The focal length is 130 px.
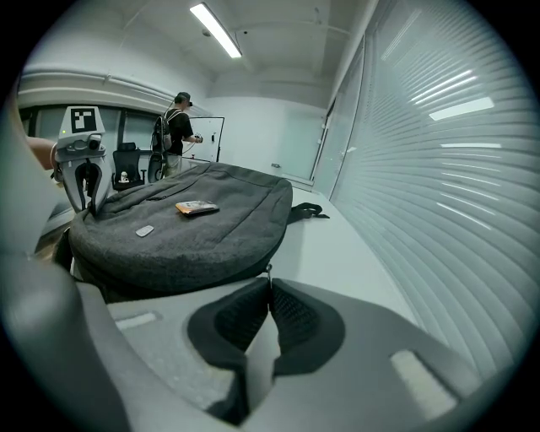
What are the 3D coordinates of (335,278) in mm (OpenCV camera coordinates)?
(99, 97, 172)

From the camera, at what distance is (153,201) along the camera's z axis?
0.188m

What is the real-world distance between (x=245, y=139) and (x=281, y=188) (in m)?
3.061

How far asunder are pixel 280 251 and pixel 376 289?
0.179 m

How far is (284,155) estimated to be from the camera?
2.682 m

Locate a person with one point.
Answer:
(177, 127)

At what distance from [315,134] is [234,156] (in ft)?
6.465

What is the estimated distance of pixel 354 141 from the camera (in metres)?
0.614

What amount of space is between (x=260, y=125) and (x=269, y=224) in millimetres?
3206

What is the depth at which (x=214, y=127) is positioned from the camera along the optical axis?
2.094 m

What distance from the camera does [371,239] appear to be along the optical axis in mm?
326

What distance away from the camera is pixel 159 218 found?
15.3cm

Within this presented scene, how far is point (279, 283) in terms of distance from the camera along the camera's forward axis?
0.314ft

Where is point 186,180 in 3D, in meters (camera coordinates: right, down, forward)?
(-0.229, -0.094, 0.301)

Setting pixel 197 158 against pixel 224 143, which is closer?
pixel 197 158

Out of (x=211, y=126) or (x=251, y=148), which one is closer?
(x=211, y=126)

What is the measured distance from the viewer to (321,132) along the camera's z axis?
236.0cm

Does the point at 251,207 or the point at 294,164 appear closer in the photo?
the point at 251,207
